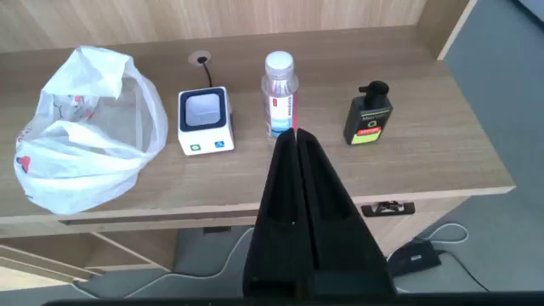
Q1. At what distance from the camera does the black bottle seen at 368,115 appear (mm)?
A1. 465

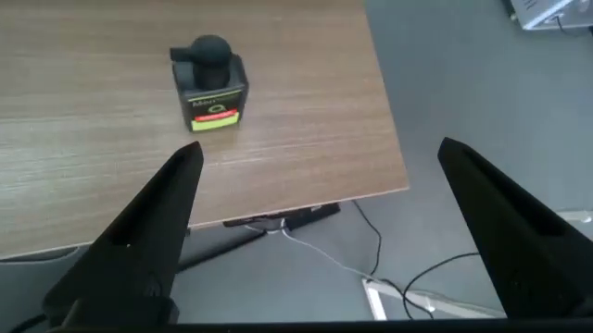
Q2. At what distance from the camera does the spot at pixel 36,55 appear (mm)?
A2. 327

